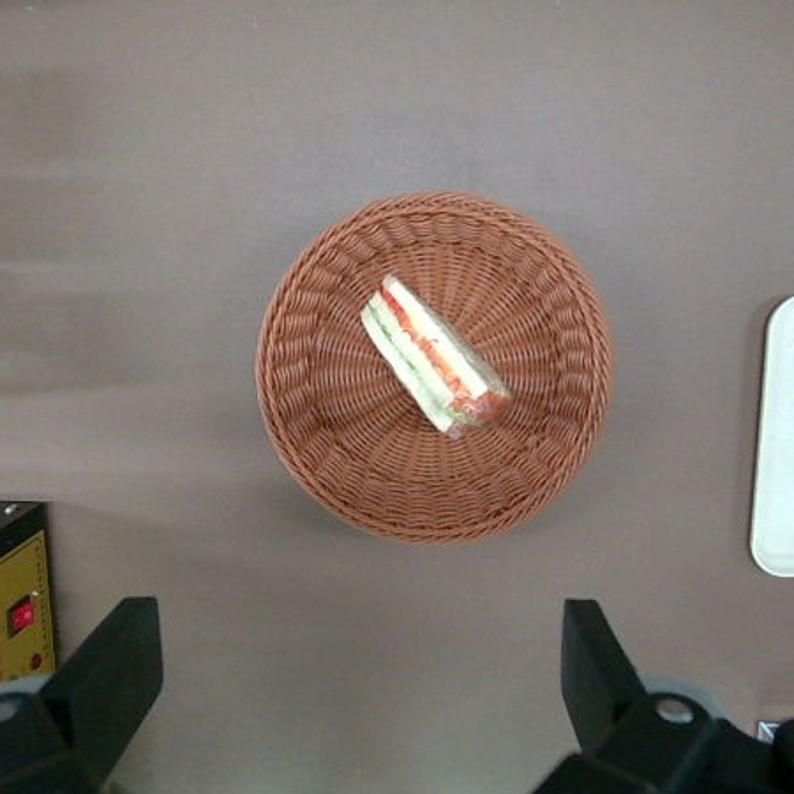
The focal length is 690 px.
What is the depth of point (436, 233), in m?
0.57
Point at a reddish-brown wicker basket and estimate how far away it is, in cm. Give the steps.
Location: (352, 434)
Opposite edges: (329, 509), (540, 228)
Apparent size = sqrt((540 - 329)**2 + (509 - 228)**2) = 351 px
Physical size ~ 29.1 cm
Depth = focal length * physical size / apparent size = 690 * 29.1 / 351 = 57.2 cm
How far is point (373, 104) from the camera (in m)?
0.58
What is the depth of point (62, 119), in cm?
58.7
